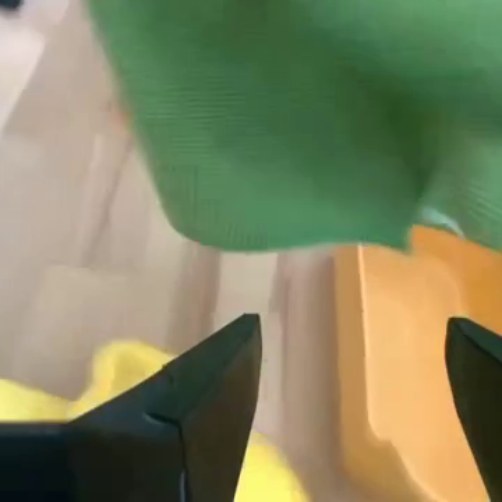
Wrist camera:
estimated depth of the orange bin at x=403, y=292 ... 33.4 cm
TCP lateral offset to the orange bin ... right: 5.4 cm
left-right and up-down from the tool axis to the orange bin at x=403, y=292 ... right: 5.4 cm, down: 8.9 cm
